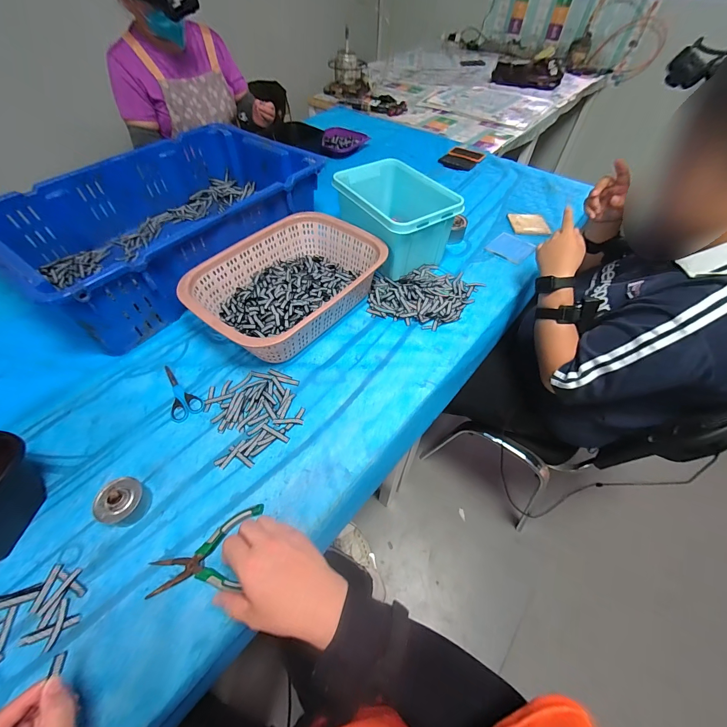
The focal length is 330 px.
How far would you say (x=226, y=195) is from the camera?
1034mm

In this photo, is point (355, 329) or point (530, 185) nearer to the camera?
point (355, 329)

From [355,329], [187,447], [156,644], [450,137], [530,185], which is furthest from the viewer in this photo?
[450,137]

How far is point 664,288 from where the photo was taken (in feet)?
1.854

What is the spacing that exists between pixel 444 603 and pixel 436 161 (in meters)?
1.474

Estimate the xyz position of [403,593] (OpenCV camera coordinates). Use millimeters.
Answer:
(126, 725, 1026)

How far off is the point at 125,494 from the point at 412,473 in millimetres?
962

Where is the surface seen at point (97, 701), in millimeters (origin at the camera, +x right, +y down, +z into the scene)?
(-297, 376, 363)

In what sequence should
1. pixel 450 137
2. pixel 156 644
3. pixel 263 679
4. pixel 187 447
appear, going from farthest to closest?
pixel 450 137, pixel 263 679, pixel 187 447, pixel 156 644

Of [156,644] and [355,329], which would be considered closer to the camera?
[156,644]

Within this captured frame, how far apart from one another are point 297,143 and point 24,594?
4.418 feet

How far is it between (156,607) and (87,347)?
0.497 meters

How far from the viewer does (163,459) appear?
52.2cm

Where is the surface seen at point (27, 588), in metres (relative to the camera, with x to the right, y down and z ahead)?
(-0.442, 0.296, 0.428)

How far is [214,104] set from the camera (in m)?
1.327

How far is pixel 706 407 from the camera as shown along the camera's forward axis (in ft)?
1.834

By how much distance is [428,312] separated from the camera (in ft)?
2.289

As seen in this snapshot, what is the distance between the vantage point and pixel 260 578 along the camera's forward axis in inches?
13.41

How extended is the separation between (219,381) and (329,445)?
24.4cm

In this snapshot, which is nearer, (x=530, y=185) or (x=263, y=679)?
(x=263, y=679)

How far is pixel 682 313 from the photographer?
19.78 inches

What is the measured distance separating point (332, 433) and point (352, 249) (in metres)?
0.431

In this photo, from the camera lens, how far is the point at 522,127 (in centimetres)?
137.4
